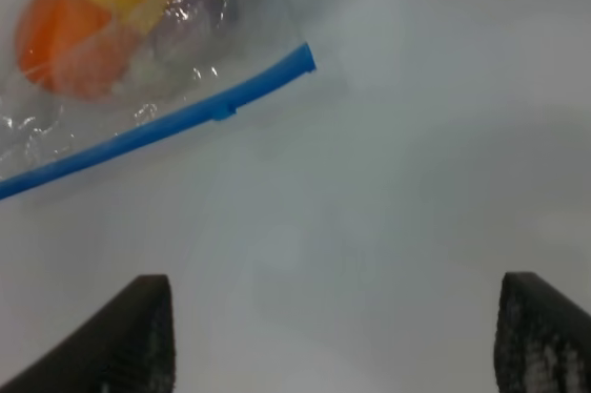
Compared with the jaws, is the bag at (190, 12) on the left or the right? left
20 inches forward along the gripper axis — would that still leave it short of the bag at (190, 12)? nope
